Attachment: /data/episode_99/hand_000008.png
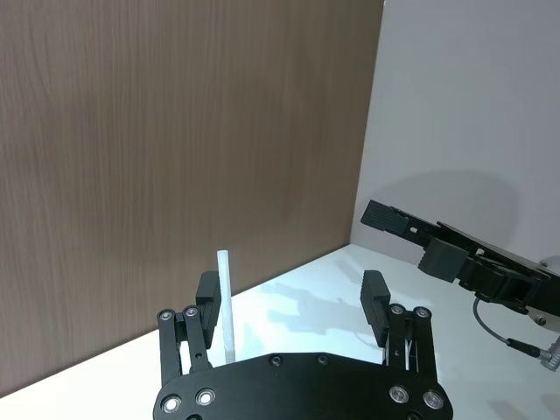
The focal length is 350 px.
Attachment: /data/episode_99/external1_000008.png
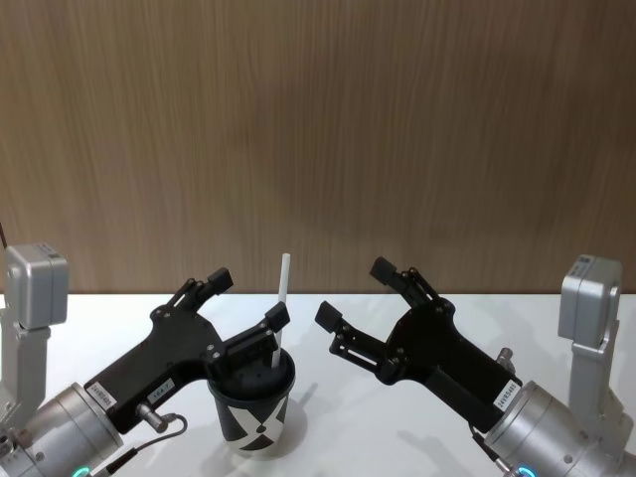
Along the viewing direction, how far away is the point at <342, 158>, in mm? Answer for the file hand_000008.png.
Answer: Its depth is about 762 mm.
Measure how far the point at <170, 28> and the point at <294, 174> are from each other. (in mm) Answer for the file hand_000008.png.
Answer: About 328 mm.
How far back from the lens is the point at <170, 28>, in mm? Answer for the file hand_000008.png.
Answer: Close to 394 mm.
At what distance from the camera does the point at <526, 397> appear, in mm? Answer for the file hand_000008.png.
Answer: About 417 mm.
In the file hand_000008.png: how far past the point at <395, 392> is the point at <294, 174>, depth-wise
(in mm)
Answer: The point at <294, 174> is farther by 521 mm.
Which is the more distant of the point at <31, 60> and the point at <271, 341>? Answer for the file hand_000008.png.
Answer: The more distant is the point at <271, 341>.
